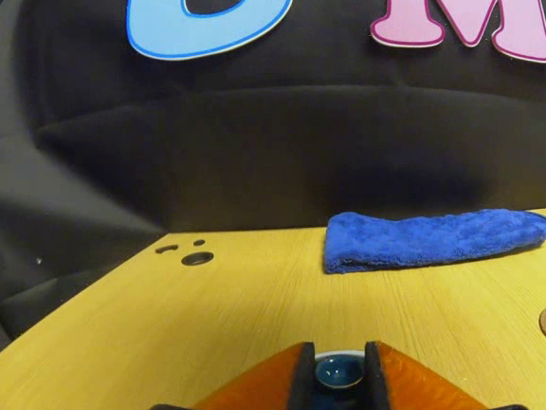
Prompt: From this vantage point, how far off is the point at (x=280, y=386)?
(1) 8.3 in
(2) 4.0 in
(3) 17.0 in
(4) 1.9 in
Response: (2) 4.0 in

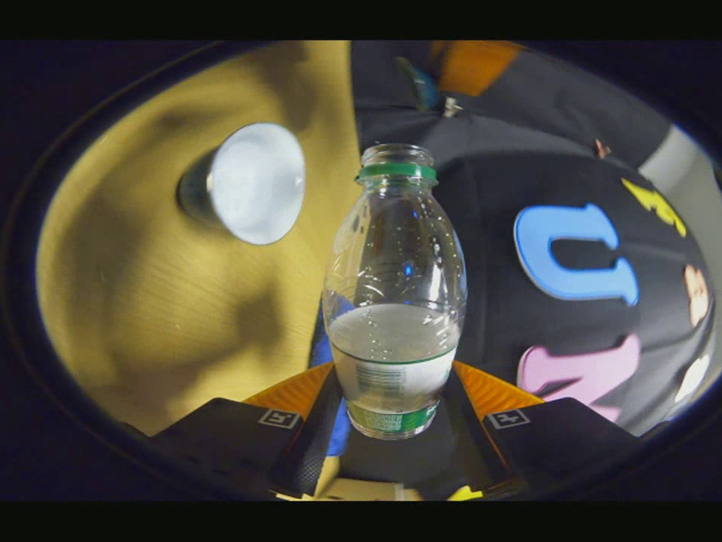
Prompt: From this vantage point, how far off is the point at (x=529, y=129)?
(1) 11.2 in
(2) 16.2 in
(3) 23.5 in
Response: (3) 23.5 in

